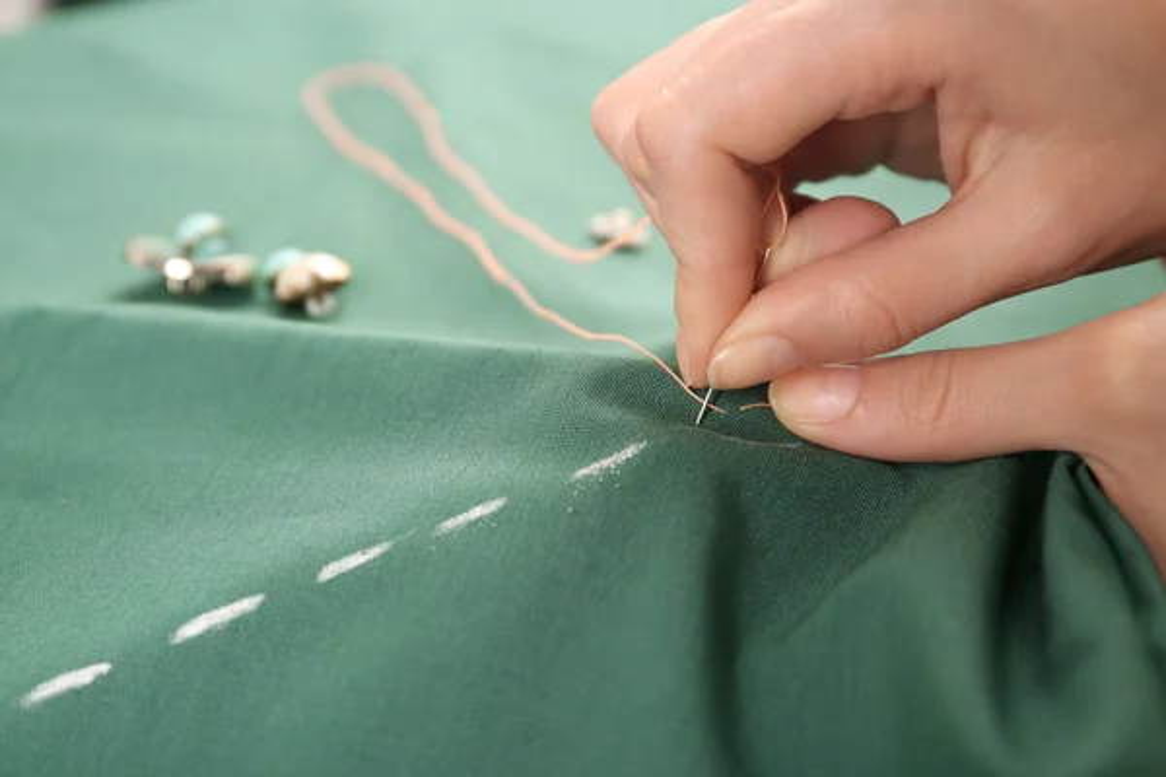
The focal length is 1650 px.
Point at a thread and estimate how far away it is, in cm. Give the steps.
Position in the image: (473, 187)
Endpoints: (309, 82), (718, 408)
Size in pixels = sqrt((718 - 309)^2 + (408 - 82)^2) = 523 px
Actual size: about 11.5 cm
Depth = focal length * actual size / size in pixels = 1650 * 11.5 / 523 = 36.3 cm
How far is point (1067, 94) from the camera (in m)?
0.221
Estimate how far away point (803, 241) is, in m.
0.248
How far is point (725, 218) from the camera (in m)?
0.232
